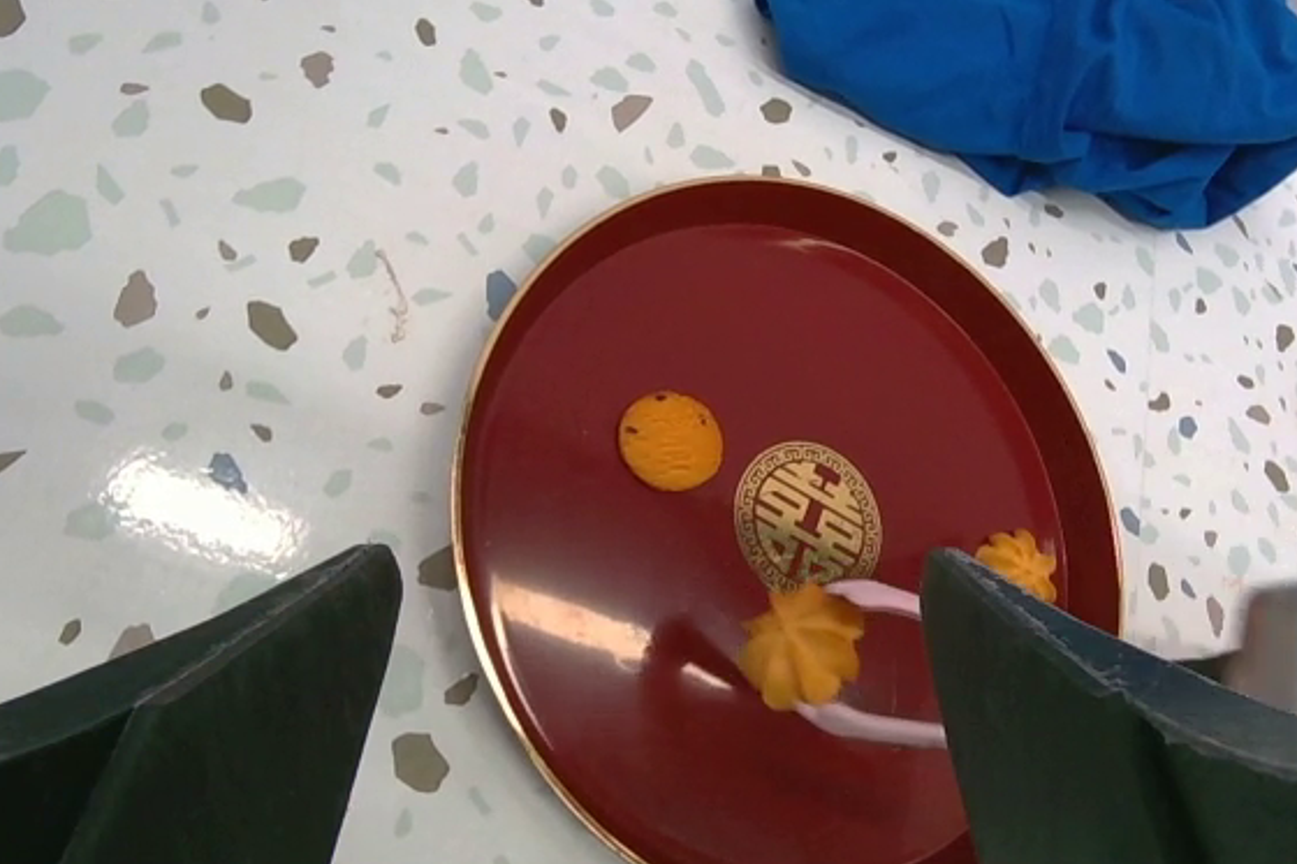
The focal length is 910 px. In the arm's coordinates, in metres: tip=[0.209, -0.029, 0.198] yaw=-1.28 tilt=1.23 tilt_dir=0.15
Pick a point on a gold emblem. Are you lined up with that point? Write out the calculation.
Gold emblem: pixel (809, 522)
Spot straight below the gripper: (480, 669)
Gap right in the picture ≈ 0.135 m
Gap up in the picture ≈ 0.066 m
Picture right, in the arm's axes = (cos(yaw), sin(yaw)) = (cos(-1.28), sin(-1.28)) = (0.287, -0.958)
Picture up, in the arm's axes = (-sin(yaw), cos(yaw)) = (0.958, 0.287)
Move = gap right × picture right + gap up × picture up = 0.135 × (0.287, -0.958) + 0.066 × (0.958, 0.287) = (0.102, -0.110) m
Target = tip + move = (0.209, -0.029) + (0.102, -0.110) = (0.311, -0.139) m
Distance to move = √(0.102² + (-0.110)²) = 0.150 m
Lined up (within 0.02 m)? 0.150 ≥ 0.02, so no
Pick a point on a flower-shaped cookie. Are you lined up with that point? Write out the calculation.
Flower-shaped cookie: pixel (797, 659)
Spot straight below the gripper: (480, 669)
Gap right in the picture ≈ 0.086 m
Gap up in the picture ≈ 0.000 m
Picture right, in the arm's axes = (cos(yaw), sin(yaw)) = (cos(-1.28), sin(-1.28)) = (0.287, -0.958)
Picture up, in the arm's axes = (-sin(yaw), cos(yaw)) = (0.958, 0.287)
Move = gap right × picture right + gap up × picture up = 0.086 × (0.287, -0.958) + 0.000 × (0.958, 0.287) = (0.025, -0.082) m
Target = tip + move = (0.209, -0.029) + (0.025, -0.082) = (0.234, -0.111) m
Distance to move = √(0.025² + (-0.082)²) = 0.086 m
Lined up (within 0.02 m)? 0.086 ≥ 0.02, so no
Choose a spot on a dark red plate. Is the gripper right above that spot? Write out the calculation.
Dark red plate: pixel (895, 415)
Spot straight below the gripper: (480, 669)
Gap right in the picture ≈ 0.182 m
Gap up in the picture ≈ 0.122 m
Picture right, in the arm's axes = (cos(yaw), sin(yaw)) = (cos(-1.28), sin(-1.28)) = (0.287, -0.958)
Picture up, in the arm's axes = (-sin(yaw), cos(yaw)) = (0.958, 0.287)
Move = gap right × picture right + gap up × picture up = 0.182 × (0.287, -0.958) + 0.122 × (0.958, 0.287) = (0.169, -0.139) m
Target = tip + move = (0.209, -0.029) + (0.169, -0.139) = (0.378, -0.168) m
Distance to move = √(0.169² + (-0.139)²) = 0.219 m
Lined up (within 0.02 m)? 0.219 ≥ 0.02, so no
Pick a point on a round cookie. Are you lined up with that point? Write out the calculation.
Round cookie: pixel (670, 429)
Spot straight below the gripper: (480, 669)
Gap right in the picture ≈ 0.068 m
Gap up in the picture ≈ 0.095 m
Picture right, in the arm's axes = (cos(yaw), sin(yaw)) = (cos(-1.28), sin(-1.28)) = (0.287, -0.958)
Picture up, in the arm's axes = (-sin(yaw), cos(yaw)) = (0.958, 0.287)
Move = gap right × picture right + gap up × picture up = 0.068 × (0.287, -0.958) + 0.095 × (0.958, 0.287) = (0.111, -0.038) m
Target = tip + move = (0.209, -0.029) + (0.111, -0.038) = (0.320, -0.067) m
Distance to move = √(0.111² + (-0.038)²) = 0.117 m
Lined up (within 0.02 m)? 0.117 ≥ 0.02, so no
